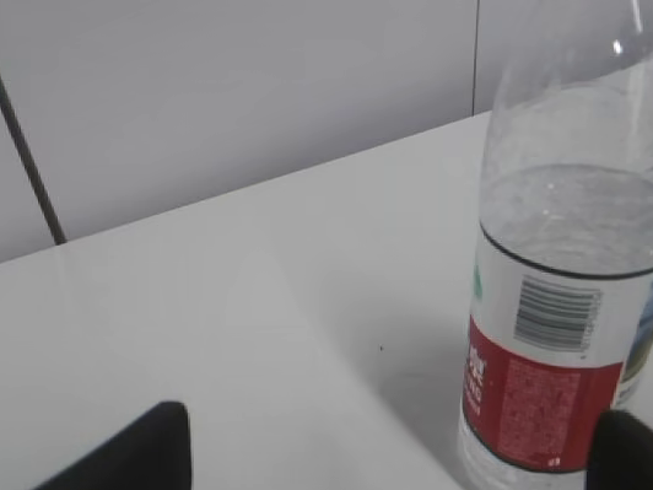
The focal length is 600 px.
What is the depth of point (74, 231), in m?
0.42
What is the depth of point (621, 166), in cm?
16.3
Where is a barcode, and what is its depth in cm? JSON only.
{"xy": [557, 313], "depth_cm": 17.5}
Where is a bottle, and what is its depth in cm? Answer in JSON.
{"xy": [609, 98], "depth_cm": 16.1}
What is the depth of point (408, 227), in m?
0.42
